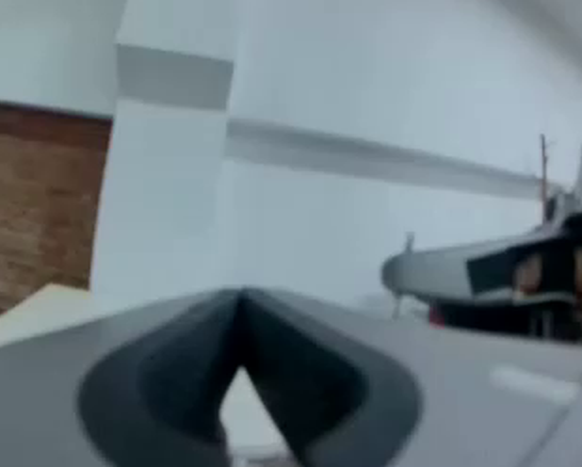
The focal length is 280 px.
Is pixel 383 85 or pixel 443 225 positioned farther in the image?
pixel 443 225

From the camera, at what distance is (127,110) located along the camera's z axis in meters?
0.828

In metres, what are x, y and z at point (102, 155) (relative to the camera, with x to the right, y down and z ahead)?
(-0.775, -0.289, 0.980)

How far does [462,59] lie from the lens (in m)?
1.460

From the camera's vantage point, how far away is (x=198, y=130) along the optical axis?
36.53 inches

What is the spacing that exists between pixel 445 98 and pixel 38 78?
6.531ft

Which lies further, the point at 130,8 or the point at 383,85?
the point at 383,85

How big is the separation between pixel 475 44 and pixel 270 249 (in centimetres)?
188.2

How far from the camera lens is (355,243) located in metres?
1.412

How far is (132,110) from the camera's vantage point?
835mm

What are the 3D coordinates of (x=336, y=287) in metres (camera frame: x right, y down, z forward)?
(0.213, 0.255, 1.403)

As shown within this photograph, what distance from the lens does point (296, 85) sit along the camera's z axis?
1071 millimetres

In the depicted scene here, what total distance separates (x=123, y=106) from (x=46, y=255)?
0.728 meters

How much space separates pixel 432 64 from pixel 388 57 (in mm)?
323

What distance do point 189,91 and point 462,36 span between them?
5.889ft

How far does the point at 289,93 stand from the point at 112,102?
71.7 cm

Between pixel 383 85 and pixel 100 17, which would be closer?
pixel 100 17

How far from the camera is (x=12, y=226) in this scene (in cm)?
88.5

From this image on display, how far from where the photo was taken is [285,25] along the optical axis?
3.381 feet

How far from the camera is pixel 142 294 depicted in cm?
94.0

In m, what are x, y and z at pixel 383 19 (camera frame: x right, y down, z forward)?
(0.546, -1.084, 1.223)
